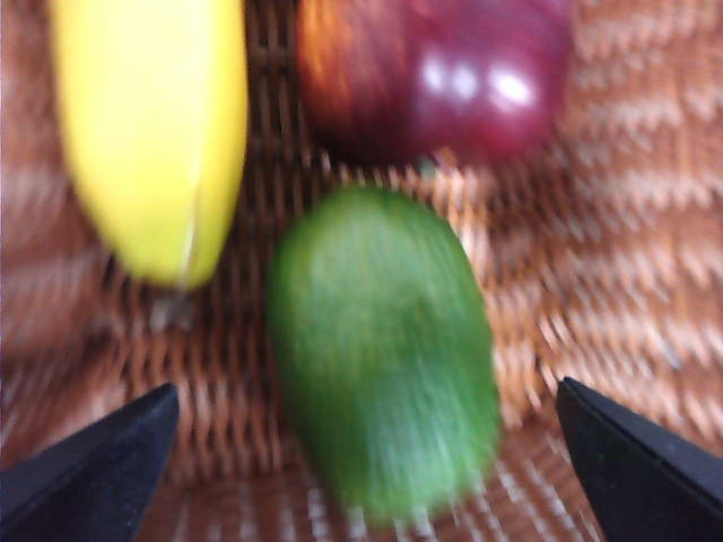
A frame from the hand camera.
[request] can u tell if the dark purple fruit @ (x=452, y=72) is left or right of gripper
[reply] right
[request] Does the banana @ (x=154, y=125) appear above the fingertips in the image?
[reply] yes
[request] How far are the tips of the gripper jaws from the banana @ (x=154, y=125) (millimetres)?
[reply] 77
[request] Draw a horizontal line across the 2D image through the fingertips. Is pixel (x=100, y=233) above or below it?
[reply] above
